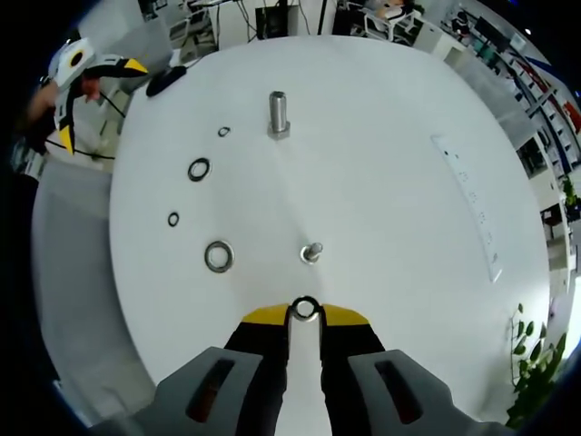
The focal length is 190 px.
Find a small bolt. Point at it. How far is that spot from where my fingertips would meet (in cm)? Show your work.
Where the fingertips would meet: pixel (303, 310), depth ≈ 12.5 cm
Small bolt: pixel (313, 252), depth ≈ 19.7 cm
Ahead = object depth − fingertip depth = 19.7 − 12.5 = 7.2 cm
Right of the fingertips ≈ 1.3 cm
Down from the fingertips ≈ -3.1 cm
Straight-line distance = √(ahead² + right² + down²) = √(7.2² + 1.3² + (-3.1)²) = 7.9 cm
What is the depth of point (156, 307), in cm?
17.4
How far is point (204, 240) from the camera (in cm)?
20.0
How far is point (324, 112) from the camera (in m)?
0.26
